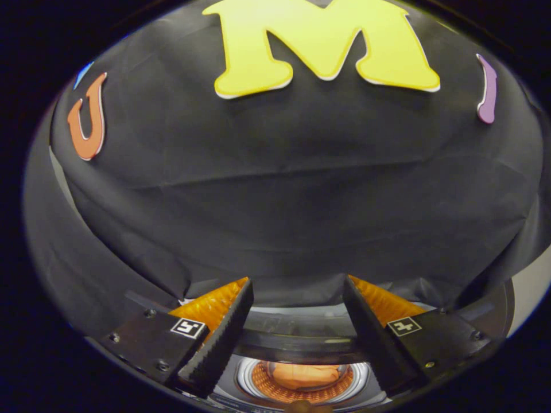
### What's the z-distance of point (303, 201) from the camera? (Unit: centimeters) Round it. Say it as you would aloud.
thirty-eight centimetres

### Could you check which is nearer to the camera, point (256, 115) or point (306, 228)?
point (256, 115)

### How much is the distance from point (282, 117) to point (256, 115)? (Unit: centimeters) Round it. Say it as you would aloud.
four centimetres

